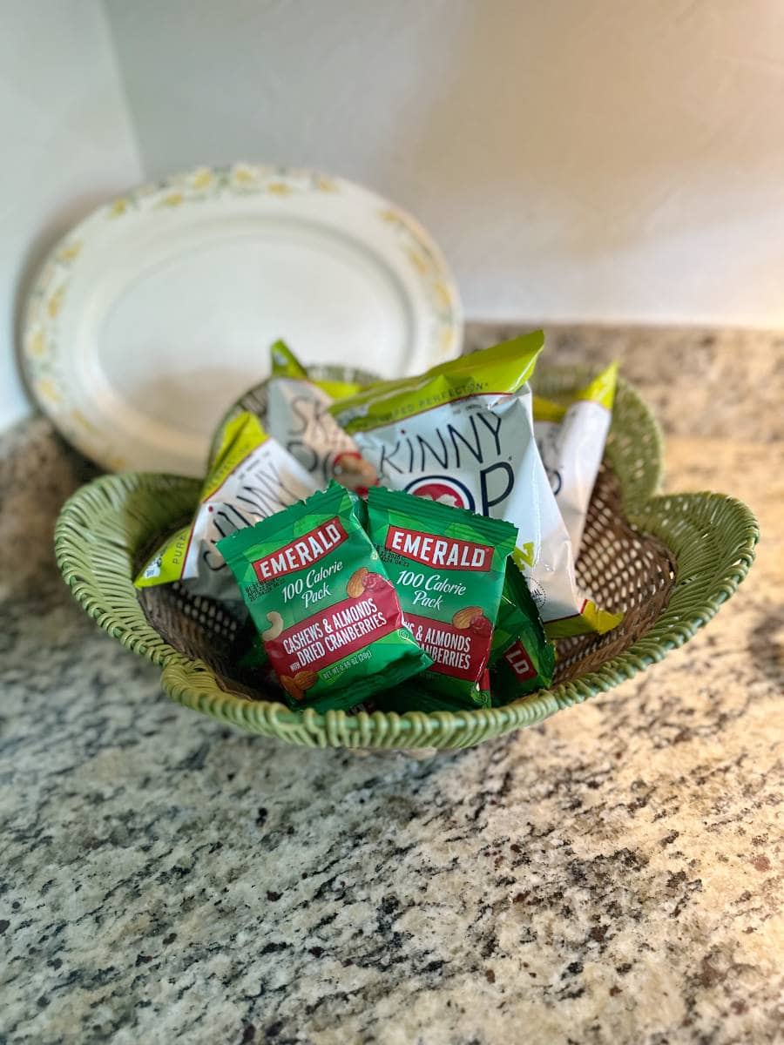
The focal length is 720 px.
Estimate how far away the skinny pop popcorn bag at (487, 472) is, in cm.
58.4
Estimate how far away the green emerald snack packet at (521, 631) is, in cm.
56.0
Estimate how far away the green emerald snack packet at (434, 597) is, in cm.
53.3
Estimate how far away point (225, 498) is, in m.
0.610
